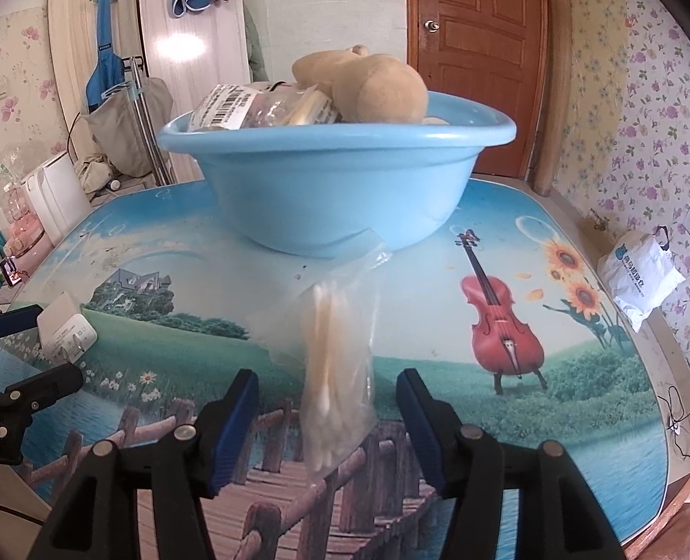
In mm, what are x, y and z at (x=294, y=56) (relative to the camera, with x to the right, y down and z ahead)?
(-227, -1117, 1149)

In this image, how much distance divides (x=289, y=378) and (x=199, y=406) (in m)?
0.045

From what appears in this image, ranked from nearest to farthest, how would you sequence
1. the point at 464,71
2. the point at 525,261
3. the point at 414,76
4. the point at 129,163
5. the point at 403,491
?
the point at 403,491 < the point at 414,76 < the point at 525,261 < the point at 129,163 < the point at 464,71

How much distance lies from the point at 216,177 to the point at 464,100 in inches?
8.53

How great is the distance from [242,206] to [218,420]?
123 millimetres

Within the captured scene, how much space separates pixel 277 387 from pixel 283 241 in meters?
0.090

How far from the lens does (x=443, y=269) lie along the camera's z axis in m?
0.186

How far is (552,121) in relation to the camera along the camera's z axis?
4.076 ft

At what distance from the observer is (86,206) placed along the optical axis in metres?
0.430

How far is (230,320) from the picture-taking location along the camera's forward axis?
6.05 inches

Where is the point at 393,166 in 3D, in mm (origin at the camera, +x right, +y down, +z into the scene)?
(22, -51, 125)

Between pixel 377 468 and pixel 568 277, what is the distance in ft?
0.646

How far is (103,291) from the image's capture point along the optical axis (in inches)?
6.83

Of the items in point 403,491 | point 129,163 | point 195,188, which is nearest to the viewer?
point 403,491

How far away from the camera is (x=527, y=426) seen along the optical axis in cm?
10.5

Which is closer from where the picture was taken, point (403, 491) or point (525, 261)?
point (403, 491)

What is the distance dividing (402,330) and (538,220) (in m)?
0.210

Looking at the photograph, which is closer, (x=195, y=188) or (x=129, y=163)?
(x=195, y=188)

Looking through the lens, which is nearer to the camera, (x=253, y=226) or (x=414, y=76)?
(x=414, y=76)

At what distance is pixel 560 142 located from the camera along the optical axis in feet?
4.214

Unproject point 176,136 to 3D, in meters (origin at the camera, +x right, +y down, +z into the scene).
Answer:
(-0.080, -0.072, 0.115)

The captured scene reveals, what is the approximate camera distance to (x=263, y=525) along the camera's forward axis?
0.078 metres

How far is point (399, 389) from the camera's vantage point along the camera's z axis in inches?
4.39
